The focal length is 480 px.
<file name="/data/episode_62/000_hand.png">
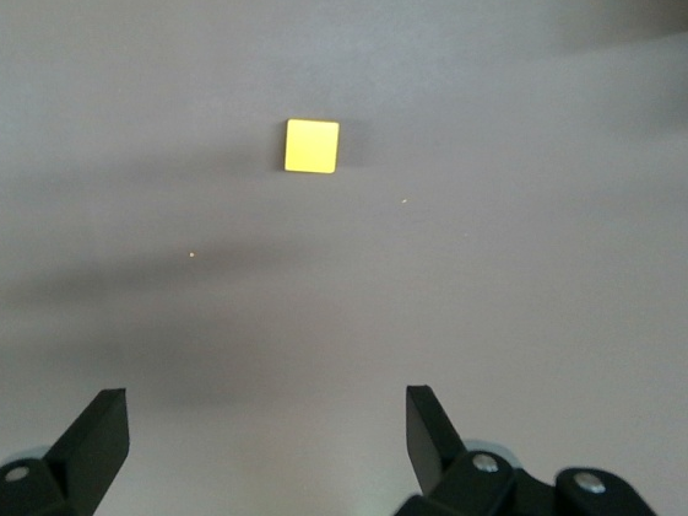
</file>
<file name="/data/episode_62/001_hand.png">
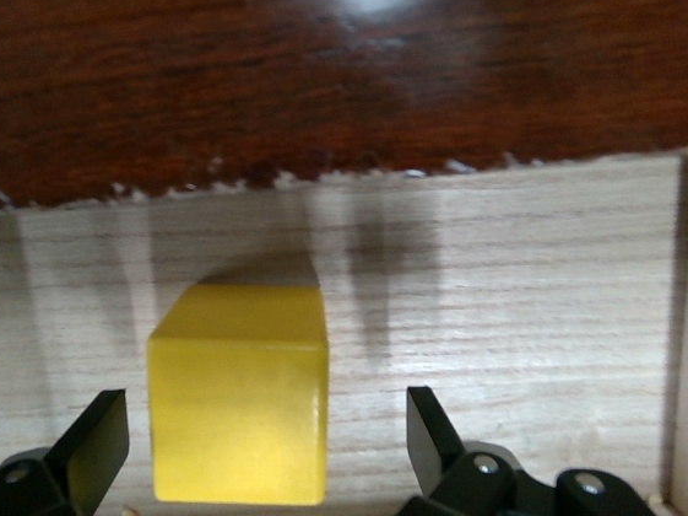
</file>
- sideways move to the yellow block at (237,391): Left by 6 millimetres
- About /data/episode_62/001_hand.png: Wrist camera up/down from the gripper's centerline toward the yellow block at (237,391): Up
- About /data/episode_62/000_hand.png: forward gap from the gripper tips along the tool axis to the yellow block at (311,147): 314 millimetres
